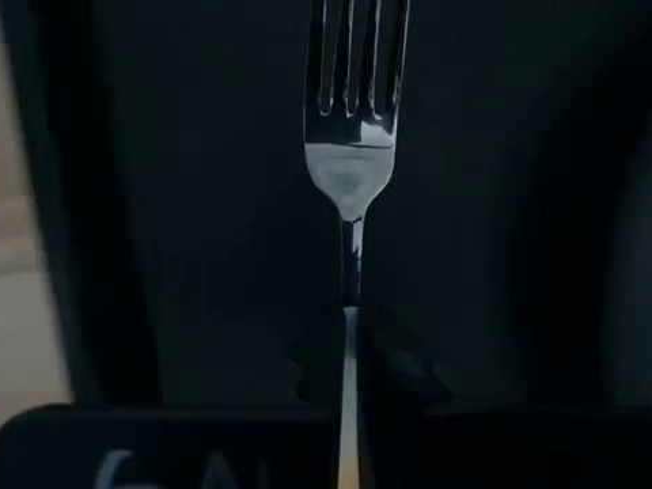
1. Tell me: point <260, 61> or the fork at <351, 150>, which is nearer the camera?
It's the fork at <351, 150>.
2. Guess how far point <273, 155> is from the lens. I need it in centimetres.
Looks like 13.9 centimetres.
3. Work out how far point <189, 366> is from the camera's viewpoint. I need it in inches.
5.6 inches.
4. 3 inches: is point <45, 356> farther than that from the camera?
yes
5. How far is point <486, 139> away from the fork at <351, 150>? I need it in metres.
Approximately 0.060 metres.
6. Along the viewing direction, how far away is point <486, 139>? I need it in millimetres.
It's roughly 146 millimetres from the lens.
